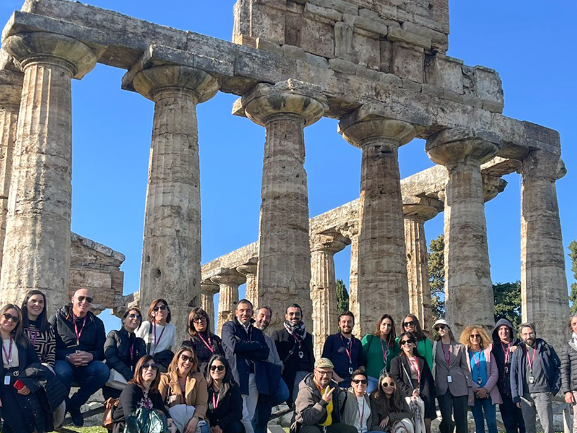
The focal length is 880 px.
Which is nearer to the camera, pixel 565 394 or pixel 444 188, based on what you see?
pixel 565 394

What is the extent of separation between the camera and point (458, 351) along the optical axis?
46.0ft

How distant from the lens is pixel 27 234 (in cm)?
1809

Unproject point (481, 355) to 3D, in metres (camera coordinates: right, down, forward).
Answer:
(3.12, 2.25, 14.35)

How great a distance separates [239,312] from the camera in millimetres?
13178

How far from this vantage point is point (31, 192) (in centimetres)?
1836

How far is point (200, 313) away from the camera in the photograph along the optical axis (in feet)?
40.3

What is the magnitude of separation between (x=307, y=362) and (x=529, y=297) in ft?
45.2

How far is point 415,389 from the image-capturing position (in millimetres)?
13778

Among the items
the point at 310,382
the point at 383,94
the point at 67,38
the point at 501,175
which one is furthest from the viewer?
the point at 501,175

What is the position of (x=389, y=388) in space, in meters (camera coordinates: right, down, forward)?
(1.49, 2.55, 13.11)

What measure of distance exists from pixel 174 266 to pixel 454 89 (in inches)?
423

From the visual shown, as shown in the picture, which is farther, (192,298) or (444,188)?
(444,188)

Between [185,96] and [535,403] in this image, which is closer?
[535,403]

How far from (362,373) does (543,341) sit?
297cm

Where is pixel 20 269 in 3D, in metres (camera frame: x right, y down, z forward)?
(-5.52, 1.09, 17.91)

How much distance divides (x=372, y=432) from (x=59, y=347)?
4.61 m

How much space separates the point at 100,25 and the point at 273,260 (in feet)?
22.4

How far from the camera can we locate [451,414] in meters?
14.0

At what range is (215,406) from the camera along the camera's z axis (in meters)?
11.6

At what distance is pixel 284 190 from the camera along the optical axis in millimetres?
21737

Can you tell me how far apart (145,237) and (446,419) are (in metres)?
8.87

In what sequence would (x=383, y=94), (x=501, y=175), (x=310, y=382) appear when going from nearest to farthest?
(x=310, y=382) → (x=383, y=94) → (x=501, y=175)
